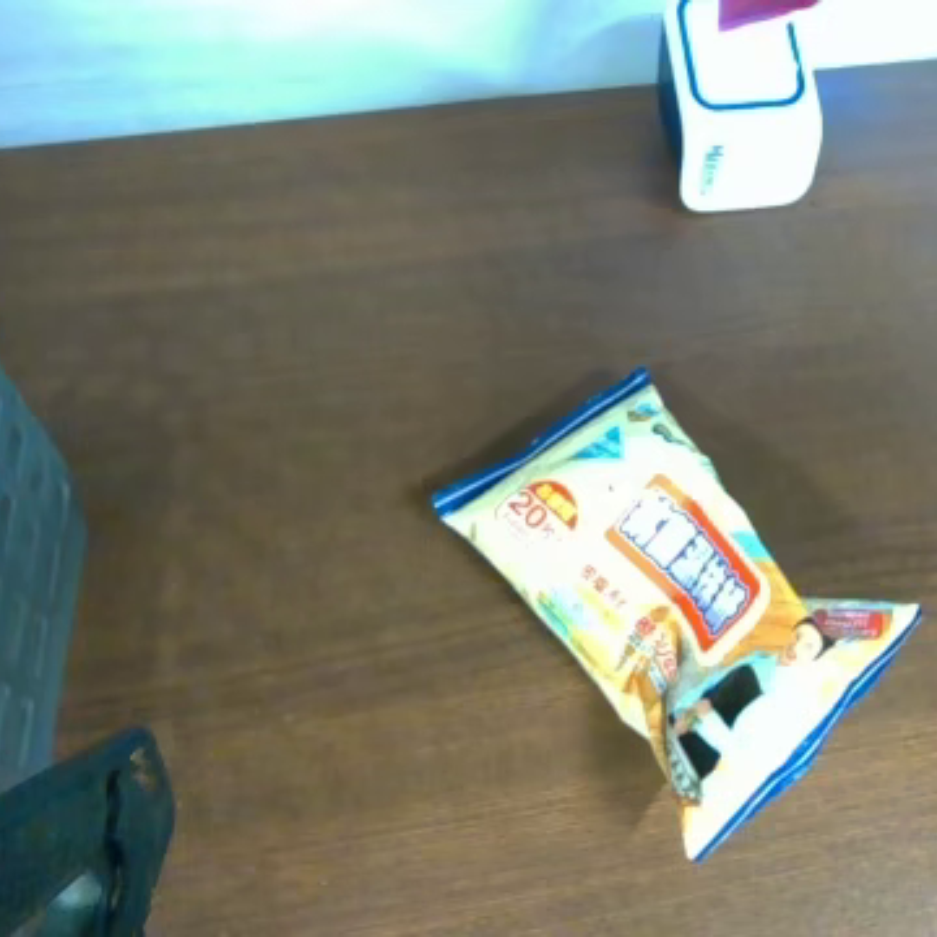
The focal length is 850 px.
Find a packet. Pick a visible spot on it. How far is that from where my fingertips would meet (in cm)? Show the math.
Where the fingertips would meet: at (581, 770), depth: about 9.5 cm
Packet: at (730, 665), depth: about 36.0 cm
Forward = object depth - fingertip depth = 36.0 - 9.5 = 26.5 cm
Right of the fingertips: about 6.1 cm
Down from the fingertips: about 4.9 cm
Total distance = sqrt(forward^2 + right^2 + down^2) = sqrt(26.5^2 + 6.1^2 + 4.9^2) = 27.6 cm
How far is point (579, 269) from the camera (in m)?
0.54
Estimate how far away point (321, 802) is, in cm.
37.6
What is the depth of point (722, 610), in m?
0.38
